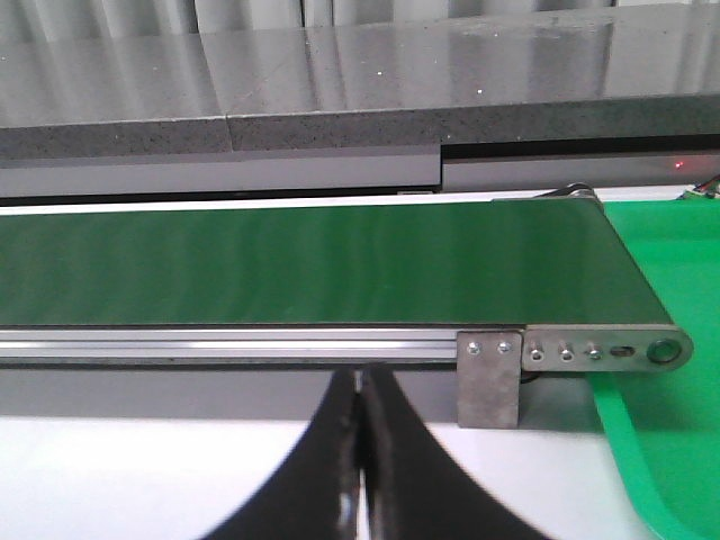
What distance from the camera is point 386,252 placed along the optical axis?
14.35 inches

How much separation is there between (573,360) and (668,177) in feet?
1.25

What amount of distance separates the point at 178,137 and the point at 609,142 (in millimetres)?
447

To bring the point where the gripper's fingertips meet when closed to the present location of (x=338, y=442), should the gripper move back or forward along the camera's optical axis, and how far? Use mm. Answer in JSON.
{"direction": "back", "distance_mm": 34}

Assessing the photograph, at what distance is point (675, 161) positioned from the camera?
56.7 centimetres

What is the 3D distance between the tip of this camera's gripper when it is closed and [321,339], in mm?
193

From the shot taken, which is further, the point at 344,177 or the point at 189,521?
the point at 344,177

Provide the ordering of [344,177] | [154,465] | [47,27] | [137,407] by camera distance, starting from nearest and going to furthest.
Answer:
[154,465] → [137,407] → [344,177] → [47,27]

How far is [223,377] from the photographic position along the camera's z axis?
0.38m

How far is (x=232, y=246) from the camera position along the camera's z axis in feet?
1.27

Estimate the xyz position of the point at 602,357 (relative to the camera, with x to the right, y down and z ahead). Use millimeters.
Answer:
(126, 51, 286)

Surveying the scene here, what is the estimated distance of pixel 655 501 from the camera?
0.793ft

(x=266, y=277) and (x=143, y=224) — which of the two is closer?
(x=266, y=277)

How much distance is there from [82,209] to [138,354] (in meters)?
0.38

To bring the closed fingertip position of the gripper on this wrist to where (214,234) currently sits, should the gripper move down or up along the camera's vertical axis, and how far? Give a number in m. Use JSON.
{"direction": "up", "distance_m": 0.048}

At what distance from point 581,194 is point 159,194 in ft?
1.50

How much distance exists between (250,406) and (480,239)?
0.610ft

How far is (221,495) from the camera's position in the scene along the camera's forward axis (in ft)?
0.98

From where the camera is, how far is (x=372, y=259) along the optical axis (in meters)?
0.36

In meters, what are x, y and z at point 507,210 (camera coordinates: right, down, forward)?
(0.109, -0.033, 0.401)

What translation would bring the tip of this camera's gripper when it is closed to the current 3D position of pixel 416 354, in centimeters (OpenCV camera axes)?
(3.0, 2.2, 18.8)

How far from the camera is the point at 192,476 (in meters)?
0.31

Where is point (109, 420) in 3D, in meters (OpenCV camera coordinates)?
(-0.157, 0.104, 0.355)

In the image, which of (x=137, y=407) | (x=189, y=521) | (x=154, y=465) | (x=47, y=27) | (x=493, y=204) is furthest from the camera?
(x=47, y=27)

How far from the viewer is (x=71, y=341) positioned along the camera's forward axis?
0.32m

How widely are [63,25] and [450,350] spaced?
3.955 feet
